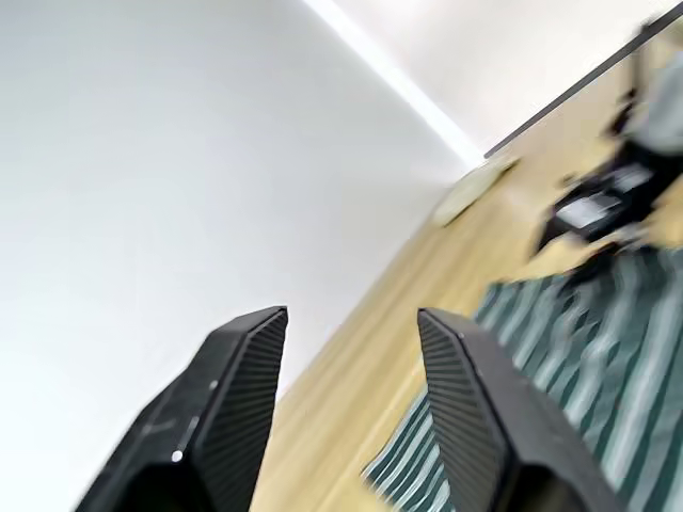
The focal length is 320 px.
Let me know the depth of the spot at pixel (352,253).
799 millimetres, roughly.
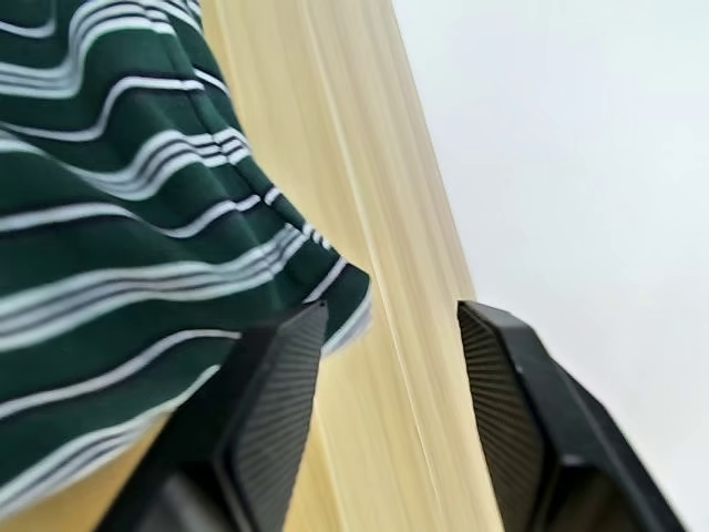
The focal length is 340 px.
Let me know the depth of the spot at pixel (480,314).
82 millimetres, roughly.
